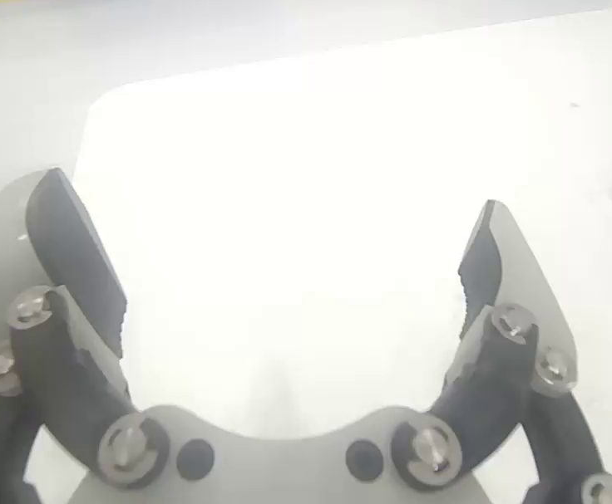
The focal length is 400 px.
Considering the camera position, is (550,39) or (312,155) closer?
(312,155)

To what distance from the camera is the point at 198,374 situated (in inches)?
10.84

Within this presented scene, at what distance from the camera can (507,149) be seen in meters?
0.381

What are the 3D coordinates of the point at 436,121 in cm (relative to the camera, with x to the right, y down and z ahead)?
(13.9, -13.6, 40.8)

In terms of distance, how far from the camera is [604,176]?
0.359m

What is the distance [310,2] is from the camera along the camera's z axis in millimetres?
2101

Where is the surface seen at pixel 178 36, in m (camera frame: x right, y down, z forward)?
(-0.695, -1.162, 1.974)

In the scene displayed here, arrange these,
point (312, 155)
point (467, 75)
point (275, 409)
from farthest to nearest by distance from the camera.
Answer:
point (467, 75)
point (312, 155)
point (275, 409)

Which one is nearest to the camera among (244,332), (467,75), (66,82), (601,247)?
(244,332)

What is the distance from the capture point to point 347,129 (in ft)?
1.335

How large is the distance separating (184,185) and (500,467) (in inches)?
12.53

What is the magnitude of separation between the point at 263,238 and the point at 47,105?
1.919 meters

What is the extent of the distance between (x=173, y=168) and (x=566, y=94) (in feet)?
1.427

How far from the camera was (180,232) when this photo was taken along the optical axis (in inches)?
13.42

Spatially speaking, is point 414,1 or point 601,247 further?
point 414,1

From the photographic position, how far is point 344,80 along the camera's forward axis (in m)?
0.456

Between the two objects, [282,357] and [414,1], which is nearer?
[282,357]

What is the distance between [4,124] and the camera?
164.5 cm

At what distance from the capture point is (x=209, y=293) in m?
0.308

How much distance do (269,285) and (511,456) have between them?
0.183 metres

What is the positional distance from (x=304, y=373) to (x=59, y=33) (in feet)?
8.684

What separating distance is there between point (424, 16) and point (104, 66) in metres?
1.709

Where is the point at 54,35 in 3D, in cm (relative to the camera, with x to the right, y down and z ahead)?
(-146.7, -124.2, 203.9)
